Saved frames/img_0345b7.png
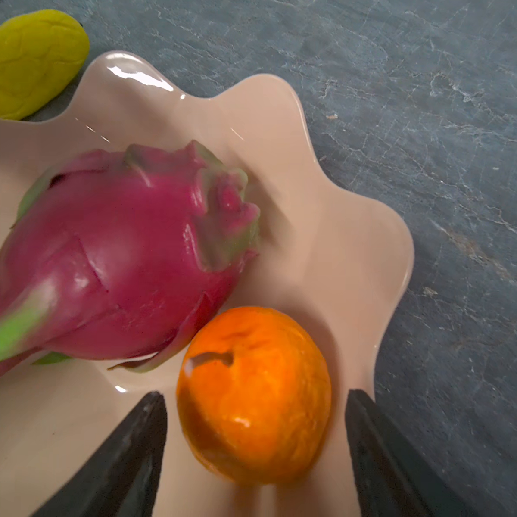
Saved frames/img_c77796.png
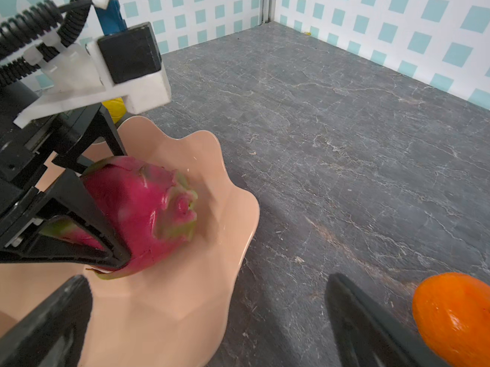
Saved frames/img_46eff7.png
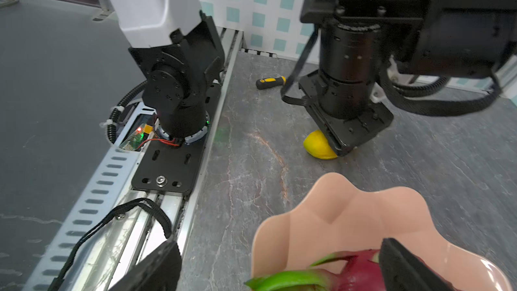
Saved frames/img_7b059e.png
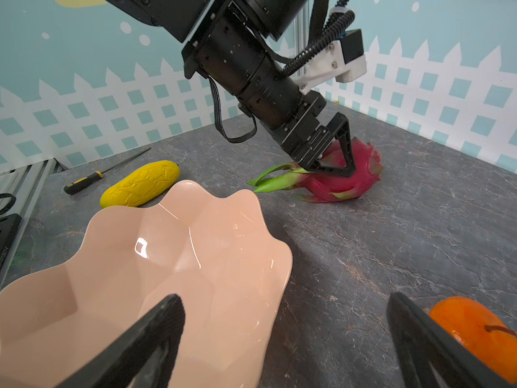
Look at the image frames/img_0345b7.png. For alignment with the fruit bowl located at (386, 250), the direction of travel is right.
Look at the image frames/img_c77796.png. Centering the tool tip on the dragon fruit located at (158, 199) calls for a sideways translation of 37 mm to the left.
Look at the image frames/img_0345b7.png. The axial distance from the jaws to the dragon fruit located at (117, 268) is 24 mm.
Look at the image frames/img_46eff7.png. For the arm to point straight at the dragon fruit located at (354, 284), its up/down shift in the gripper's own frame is 97 mm down.
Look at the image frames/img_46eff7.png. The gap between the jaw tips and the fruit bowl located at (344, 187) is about 170 mm.
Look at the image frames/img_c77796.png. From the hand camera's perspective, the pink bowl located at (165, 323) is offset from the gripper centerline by 108 mm down.
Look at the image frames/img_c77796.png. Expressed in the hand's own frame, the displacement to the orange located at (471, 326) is 170 mm to the right, 80 mm down and 32 mm forward.
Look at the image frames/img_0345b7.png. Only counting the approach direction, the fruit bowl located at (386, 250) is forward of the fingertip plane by 43 mm.
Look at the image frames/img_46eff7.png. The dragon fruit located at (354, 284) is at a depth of 176 mm.
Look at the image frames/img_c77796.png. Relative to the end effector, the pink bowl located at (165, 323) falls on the left.
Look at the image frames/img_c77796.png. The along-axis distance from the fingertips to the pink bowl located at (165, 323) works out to 53 mm.
